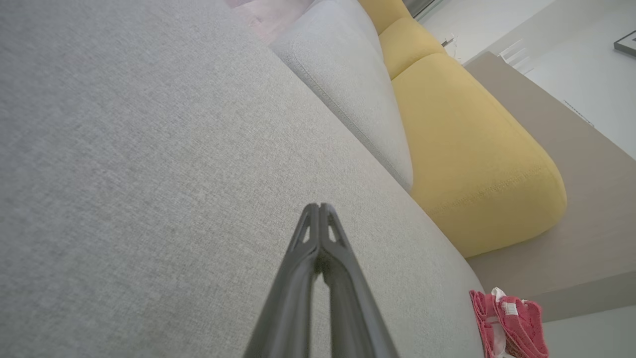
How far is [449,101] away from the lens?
98.2cm

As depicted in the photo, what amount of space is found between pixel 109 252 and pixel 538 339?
61.7 cm

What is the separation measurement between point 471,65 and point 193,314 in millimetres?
2025

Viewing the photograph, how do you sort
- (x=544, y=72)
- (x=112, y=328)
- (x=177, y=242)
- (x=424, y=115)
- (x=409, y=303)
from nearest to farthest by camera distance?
1. (x=112, y=328)
2. (x=177, y=242)
3. (x=409, y=303)
4. (x=424, y=115)
5. (x=544, y=72)

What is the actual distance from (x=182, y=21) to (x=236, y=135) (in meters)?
0.143

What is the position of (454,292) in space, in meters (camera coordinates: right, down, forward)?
(0.240, 0.180, 0.419)

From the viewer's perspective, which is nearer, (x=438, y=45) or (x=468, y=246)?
(x=468, y=246)

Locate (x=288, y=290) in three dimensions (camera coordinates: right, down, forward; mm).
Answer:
(-8, 27, 64)

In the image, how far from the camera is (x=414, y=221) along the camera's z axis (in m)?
0.433

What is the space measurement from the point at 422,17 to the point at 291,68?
311.4 cm

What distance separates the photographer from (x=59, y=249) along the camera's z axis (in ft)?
0.353

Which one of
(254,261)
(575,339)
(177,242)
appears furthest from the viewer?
(575,339)

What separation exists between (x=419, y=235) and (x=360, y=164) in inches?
6.45

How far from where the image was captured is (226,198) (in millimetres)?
180

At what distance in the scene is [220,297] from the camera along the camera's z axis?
0.149 metres

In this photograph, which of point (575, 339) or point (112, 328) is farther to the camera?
point (575, 339)

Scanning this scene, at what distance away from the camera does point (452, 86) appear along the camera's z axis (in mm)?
1041

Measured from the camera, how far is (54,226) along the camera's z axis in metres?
0.109

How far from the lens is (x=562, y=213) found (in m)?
0.683

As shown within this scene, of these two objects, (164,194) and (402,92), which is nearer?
(164,194)

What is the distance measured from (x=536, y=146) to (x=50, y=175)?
36.89 inches

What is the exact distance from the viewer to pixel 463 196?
692 mm

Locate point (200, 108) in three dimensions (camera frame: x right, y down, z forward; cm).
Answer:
(-9.7, -6.8, 20.0)
